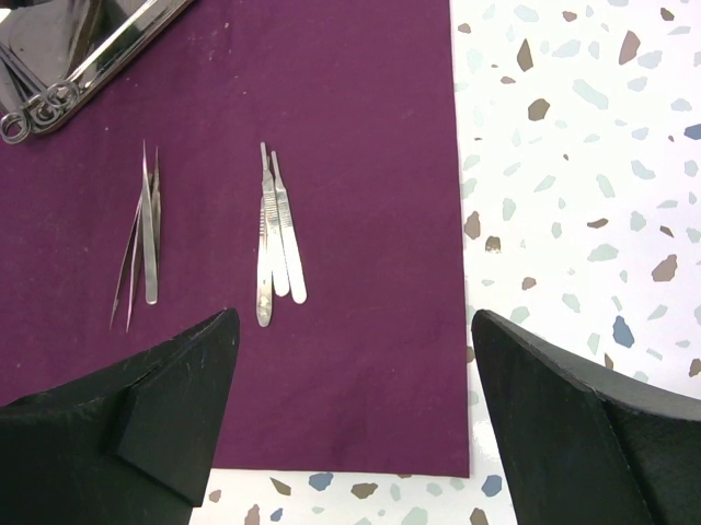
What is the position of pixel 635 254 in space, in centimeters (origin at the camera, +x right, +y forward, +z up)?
(19.1, 29.5, 1.0)

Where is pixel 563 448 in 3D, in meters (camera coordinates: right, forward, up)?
(0.040, 0.084, -0.035)

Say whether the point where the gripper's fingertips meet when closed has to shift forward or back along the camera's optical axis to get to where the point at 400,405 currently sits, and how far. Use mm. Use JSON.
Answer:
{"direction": "forward", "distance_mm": 156}

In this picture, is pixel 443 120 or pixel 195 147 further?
pixel 195 147

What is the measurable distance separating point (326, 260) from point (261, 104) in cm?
14.4

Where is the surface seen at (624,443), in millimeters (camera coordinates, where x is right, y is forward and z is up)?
(40, 65, -27)

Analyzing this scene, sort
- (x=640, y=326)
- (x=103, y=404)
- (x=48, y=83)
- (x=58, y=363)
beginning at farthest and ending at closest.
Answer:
(x=48, y=83) > (x=58, y=363) > (x=640, y=326) > (x=103, y=404)

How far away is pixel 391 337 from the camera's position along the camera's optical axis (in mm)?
313

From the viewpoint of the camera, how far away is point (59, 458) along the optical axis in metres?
0.060

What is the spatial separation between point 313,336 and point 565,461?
0.250 meters

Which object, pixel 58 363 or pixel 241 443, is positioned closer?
pixel 241 443

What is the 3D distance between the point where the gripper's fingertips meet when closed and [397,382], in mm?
173

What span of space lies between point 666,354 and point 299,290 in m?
0.257

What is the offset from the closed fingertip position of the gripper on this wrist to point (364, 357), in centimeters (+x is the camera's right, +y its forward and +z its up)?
(0.5, 16.5, -4.6)

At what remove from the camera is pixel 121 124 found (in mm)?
373

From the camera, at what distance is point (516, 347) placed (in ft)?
0.354

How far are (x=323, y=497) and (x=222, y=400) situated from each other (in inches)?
8.43

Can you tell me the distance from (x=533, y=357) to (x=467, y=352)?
21.2 centimetres

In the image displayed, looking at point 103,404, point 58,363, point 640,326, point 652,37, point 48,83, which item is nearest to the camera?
point 103,404

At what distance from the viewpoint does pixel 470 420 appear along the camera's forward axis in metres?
0.297

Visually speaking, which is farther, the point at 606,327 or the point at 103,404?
the point at 606,327

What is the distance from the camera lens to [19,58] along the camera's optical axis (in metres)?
0.398

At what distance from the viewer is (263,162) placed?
34.6cm

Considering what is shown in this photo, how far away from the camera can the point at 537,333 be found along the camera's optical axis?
29.9cm

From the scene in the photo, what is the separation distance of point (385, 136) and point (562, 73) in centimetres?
14.0

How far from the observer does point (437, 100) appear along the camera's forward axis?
1.085 ft

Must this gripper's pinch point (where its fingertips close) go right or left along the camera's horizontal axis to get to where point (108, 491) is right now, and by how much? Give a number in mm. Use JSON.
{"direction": "left", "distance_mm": 41}
